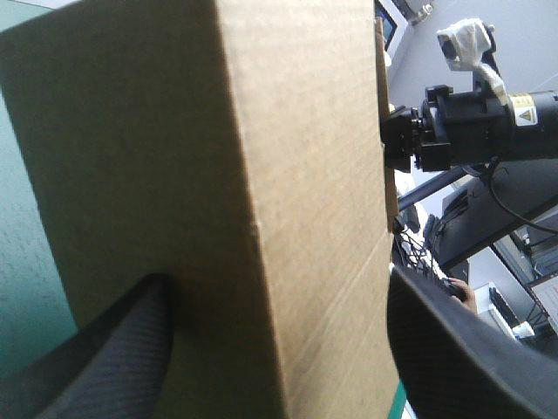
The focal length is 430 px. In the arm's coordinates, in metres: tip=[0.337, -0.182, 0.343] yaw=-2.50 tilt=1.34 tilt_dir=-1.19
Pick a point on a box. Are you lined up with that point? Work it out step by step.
Box: at (198, 137)
Spot straight below the gripper: (281, 301)
Error right in the image ≈ -0.047 m
Error up in the image ≈ 0.012 m
Image right, in the arm's axes = (cos(yaw), sin(yaw)) = (cos(-2.50), sin(-2.50)) = (-0.801, -0.598)
Image up, in the arm's axes = (-sin(yaw), cos(yaw)) = (0.598, -0.801)
Move = error right · image right + error up · image up = -0.047 · (-0.801, -0.598) + 0.012 · (0.598, -0.801) = (0.045, 0.018) m
New position = tip + move = (0.337, -0.182) + (0.045, 0.018) = (0.382, -0.164) m
Length of the move = √(0.045² + 0.018²) = 0.048 m
Lined up (within 0.02 m)? 0.048 ≥ 0.02, so no
